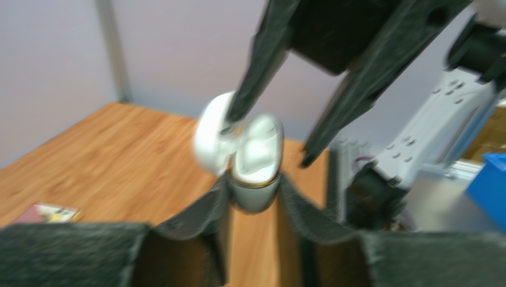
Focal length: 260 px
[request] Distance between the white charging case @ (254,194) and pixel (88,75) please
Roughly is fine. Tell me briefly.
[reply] Approximately 0.82 metres.
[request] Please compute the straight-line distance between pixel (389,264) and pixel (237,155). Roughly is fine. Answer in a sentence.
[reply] I'd say 0.09 metres.
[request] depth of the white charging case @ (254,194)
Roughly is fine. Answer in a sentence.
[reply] I'd say 0.11 metres.
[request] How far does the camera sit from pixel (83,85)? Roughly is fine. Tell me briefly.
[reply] Estimated at 0.73 metres.
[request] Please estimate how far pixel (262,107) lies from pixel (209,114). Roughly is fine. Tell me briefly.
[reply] Looks like 0.68 metres.
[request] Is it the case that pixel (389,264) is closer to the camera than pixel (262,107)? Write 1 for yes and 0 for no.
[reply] 1
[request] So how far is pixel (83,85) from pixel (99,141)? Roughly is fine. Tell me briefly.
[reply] About 0.19 metres apart.
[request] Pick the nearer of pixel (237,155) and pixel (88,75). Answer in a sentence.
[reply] The closer one is pixel (237,155).
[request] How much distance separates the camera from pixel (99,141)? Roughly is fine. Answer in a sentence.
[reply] I'd estimate 0.67 metres.
